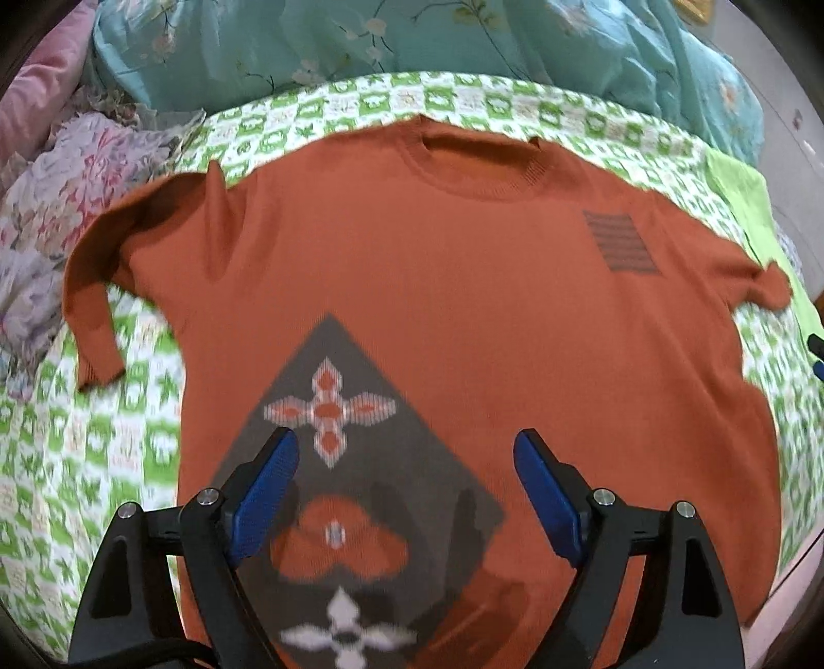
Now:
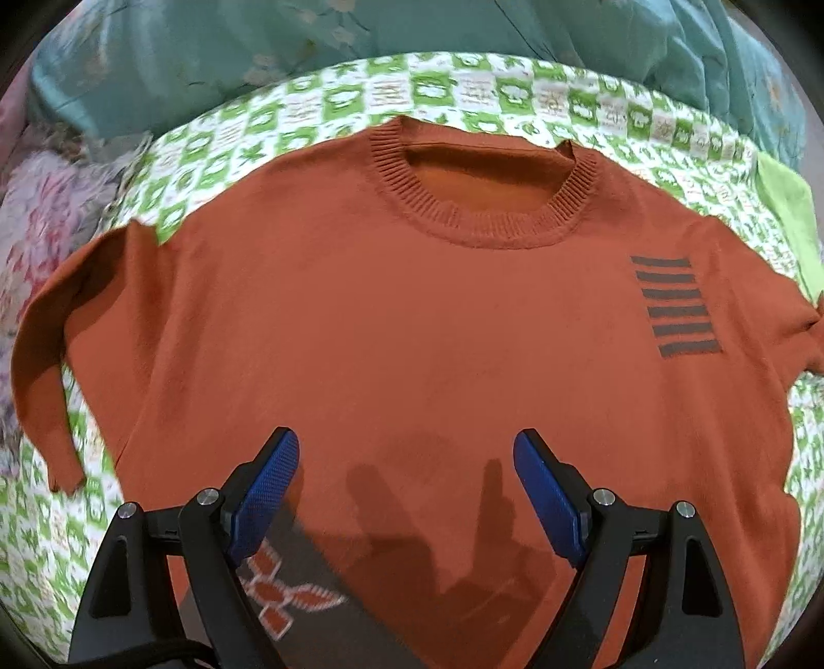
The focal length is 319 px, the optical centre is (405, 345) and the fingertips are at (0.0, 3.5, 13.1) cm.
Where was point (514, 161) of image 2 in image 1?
[496, 147]
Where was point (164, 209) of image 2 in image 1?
[225, 165]
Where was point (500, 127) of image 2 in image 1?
[487, 127]
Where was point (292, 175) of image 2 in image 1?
[341, 148]
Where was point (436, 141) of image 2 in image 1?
[444, 132]
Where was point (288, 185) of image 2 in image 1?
[338, 154]
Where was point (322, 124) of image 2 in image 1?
[359, 117]
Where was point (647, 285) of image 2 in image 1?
[594, 227]
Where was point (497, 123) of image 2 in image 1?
[485, 124]
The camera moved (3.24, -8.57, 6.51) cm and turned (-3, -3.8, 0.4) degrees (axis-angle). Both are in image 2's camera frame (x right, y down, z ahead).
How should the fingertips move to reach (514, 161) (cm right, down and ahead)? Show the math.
In image 1: (496, 147)
Lens distortion: too large to triangulate
Depth ~ 17.8 cm
Right of the camera ~ 7.3 cm
Down from the camera ~ -12.4 cm
Offset = (right, down, depth) - fingertips = (7.3, -12.4, 17.8) - (0.0, 3.5, 13.1) = (7.3, -15.9, 4.7) cm
Between the fingers? no
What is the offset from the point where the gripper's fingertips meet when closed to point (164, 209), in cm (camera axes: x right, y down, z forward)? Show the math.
In image 1: (225, 165)
Lens distortion: too large to triangulate
Depth ~ 19.3 cm
Right of the camera ~ -20.5 cm
Down from the camera ~ -11.6 cm
Offset = (right, down, depth) - fingertips = (-20.5, -11.6, 19.3) - (0.0, 3.5, 13.1) = (-20.5, -15.1, 6.2) cm
Between the fingers? no
